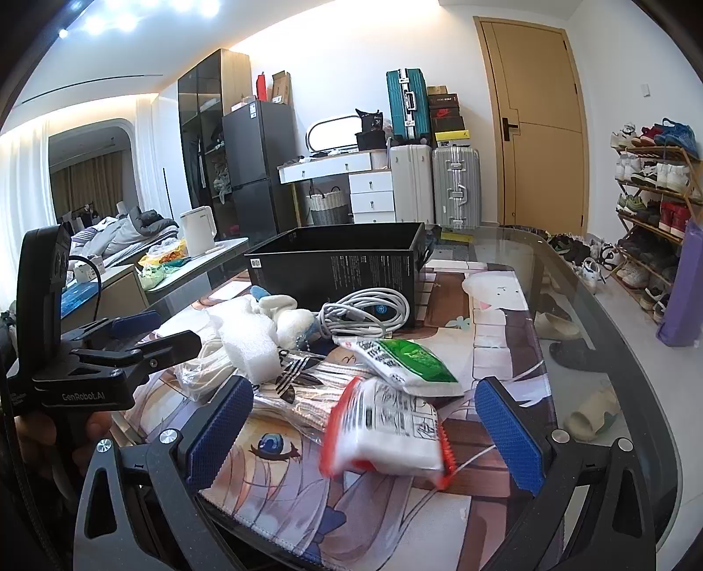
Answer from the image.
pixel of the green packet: (x=404, y=355)
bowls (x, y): no bowls visible
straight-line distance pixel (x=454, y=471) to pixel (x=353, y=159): 211.2 centimetres
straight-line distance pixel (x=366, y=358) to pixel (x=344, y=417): 4.9 centimetres
